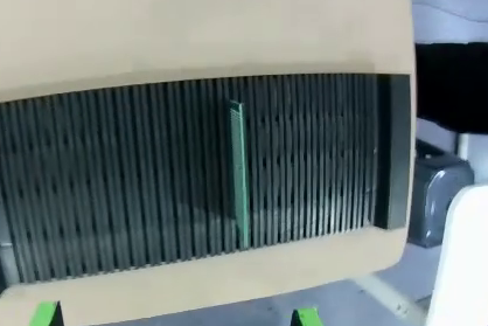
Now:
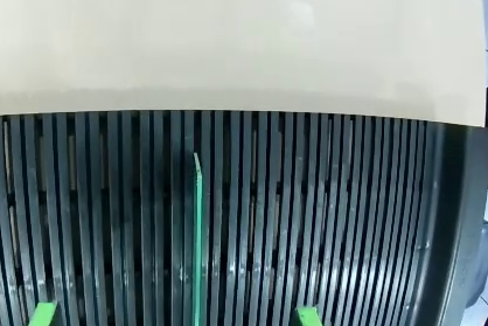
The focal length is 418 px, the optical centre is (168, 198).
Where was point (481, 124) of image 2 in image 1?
[410, 72]
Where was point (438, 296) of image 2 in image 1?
[387, 185]
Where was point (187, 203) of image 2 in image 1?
[228, 129]
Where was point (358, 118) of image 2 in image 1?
[319, 75]
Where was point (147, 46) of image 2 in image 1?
[195, 42]
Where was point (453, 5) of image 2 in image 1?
out of view
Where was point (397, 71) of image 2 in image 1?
[345, 44]
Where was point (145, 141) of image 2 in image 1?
[201, 96]
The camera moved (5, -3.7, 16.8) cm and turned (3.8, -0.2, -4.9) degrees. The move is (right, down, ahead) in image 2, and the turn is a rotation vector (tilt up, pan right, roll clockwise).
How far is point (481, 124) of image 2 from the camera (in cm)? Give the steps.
In image 1: (410, 72)
Lens distortion: too large to triangulate
Estimated depth ≈ 27.6 cm
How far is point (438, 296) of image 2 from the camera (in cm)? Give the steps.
In image 1: (387, 185)
Lens distortion: too large to triangulate
Estimated depth ≈ 25.0 cm
